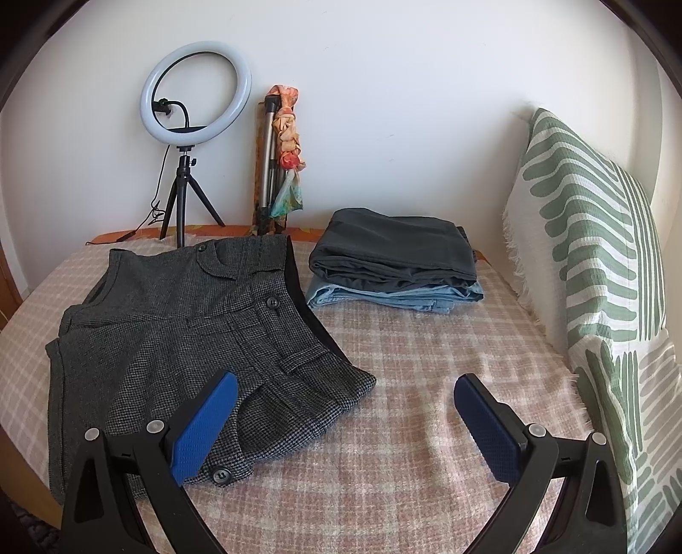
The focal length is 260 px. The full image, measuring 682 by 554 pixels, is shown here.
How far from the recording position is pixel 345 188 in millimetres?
544

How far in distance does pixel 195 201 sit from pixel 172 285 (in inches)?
13.05

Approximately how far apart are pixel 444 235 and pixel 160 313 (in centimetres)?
42.2

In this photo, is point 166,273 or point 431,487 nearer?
point 431,487

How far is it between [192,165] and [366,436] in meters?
0.591

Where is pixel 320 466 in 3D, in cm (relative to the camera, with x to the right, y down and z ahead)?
(-2.1, 14.4, 18.6)

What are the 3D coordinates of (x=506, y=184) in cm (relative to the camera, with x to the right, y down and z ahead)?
(39.8, -27.3, 52.1)

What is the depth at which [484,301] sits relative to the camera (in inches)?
16.30

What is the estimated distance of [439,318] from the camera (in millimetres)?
365

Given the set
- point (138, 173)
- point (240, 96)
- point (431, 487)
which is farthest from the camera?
point (138, 173)

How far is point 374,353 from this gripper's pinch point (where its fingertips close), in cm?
17.7

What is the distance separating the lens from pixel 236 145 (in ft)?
1.554

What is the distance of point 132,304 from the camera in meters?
0.260

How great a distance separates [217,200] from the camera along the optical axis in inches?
21.40

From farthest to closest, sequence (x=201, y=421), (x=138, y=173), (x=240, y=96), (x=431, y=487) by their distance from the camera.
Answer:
(x=138, y=173) → (x=240, y=96) → (x=431, y=487) → (x=201, y=421)

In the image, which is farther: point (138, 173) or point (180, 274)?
point (138, 173)

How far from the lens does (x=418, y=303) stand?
1.211 ft

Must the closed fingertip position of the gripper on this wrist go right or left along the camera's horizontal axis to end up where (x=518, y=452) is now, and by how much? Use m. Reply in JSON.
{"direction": "right", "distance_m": 0.049}

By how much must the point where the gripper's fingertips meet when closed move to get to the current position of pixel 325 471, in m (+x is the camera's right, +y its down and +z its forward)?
(-0.018, 0.110, 0.054)

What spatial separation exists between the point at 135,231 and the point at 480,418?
767mm

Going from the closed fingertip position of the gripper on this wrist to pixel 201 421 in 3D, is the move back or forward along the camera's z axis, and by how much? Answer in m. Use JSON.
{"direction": "back", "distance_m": 0.059}

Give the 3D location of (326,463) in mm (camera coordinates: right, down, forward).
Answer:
(-16, 143, 189)

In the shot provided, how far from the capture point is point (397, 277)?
1.092 feet

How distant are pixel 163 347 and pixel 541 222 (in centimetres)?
63.2

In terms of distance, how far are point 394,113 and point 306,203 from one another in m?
0.280

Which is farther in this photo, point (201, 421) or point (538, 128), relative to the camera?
point (538, 128)

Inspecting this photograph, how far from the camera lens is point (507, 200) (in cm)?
54.4
